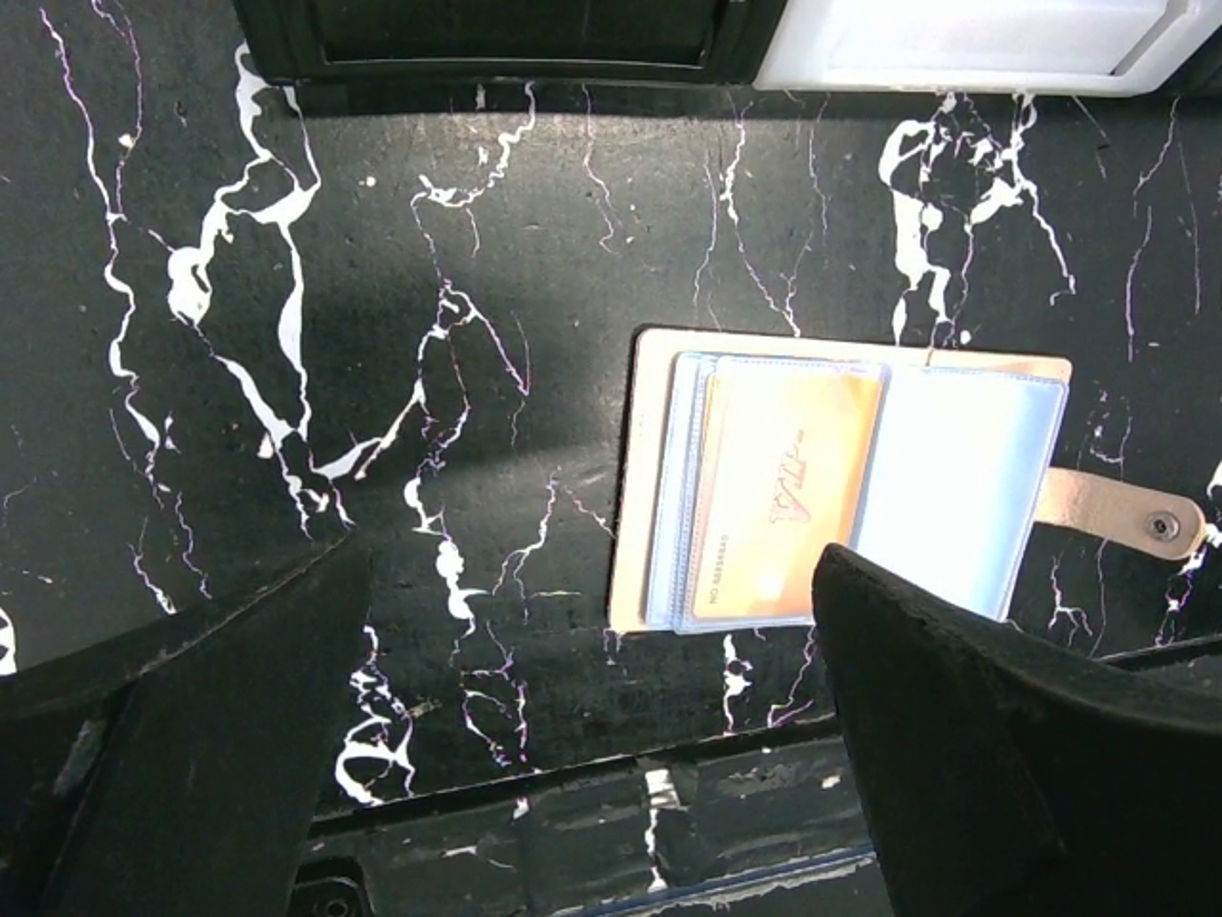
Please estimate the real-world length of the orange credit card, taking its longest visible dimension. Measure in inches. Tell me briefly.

Estimated 3.4 inches.

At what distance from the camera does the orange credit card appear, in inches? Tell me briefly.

Estimated at 9.5 inches.

